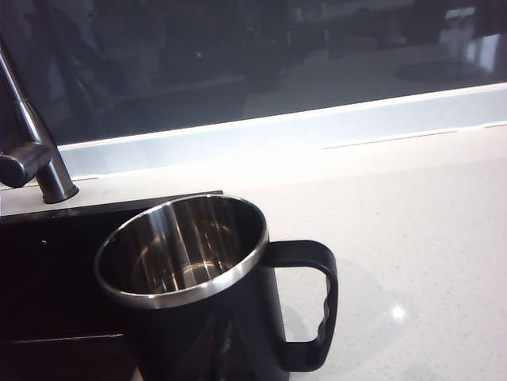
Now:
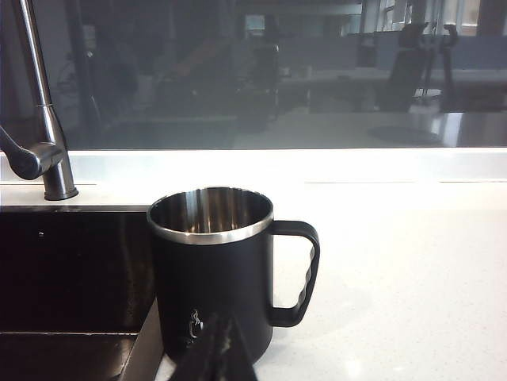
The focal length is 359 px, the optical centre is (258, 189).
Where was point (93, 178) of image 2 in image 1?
[93, 171]
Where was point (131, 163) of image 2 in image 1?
[130, 151]
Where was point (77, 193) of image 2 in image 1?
[77, 191]
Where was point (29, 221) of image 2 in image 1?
[26, 233]
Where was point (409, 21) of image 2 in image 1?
out of view
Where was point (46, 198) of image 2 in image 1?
[44, 201]
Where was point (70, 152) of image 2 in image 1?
[63, 147]
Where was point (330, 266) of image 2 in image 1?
[360, 260]
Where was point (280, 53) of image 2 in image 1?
out of view
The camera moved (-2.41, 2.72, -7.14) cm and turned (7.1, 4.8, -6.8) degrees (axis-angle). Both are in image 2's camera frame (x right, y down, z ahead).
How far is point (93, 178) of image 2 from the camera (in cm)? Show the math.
Same point in image 1: (93, 171)
Lens distortion: small
Without the rotation = (93, 171) rotated by (-7.1, -4.8, 6.8) degrees = (56, 194)
Disparity in x = 56 - 93 = -37 px
Pixels from centre = 56 - 258 = -202 px
Depth = (focal length * move right - pixels from centre * move ahead) / disparity = (359 * (-2.41) - (-202) * (-7.14)) / (-37) = (-865.19 - 1442.28) / (-37) = -2307.47 / (-37) = 62.4 cm
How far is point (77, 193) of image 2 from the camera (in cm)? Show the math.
Same point in image 1: (77, 191)
Lens distortion: small
Without the rotation = (77, 191) rotated by (-7.1, -4.8, 6.8) degrees = (35, 212)
Disparity in x = 35 - 77 = -42 px
Pixels from centre = 35 - 258 = -223 px
Depth = (focal length * move right - pixels from centre * move ahead) / disparity = (359 * (-2.41) - (-223) * (-7.14)) / (-42) = (-865.19 - 1592.22) / (-42) = -2457.41 / (-42) = 58.5 cm
